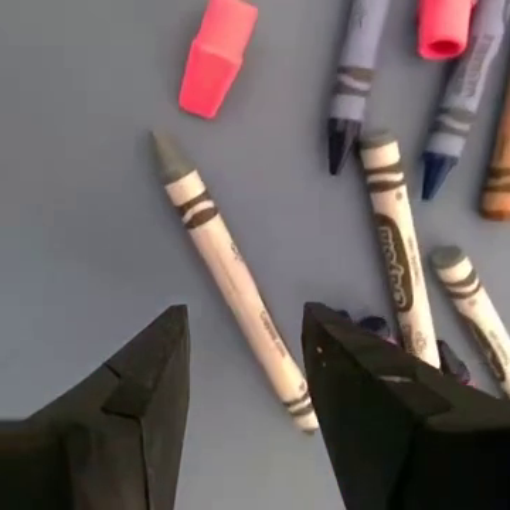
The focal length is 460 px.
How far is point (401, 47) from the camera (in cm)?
10.9
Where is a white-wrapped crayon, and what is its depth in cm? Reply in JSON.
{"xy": [223, 269], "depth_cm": 10.9}
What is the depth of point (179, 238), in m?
0.111
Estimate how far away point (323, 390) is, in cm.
9.0
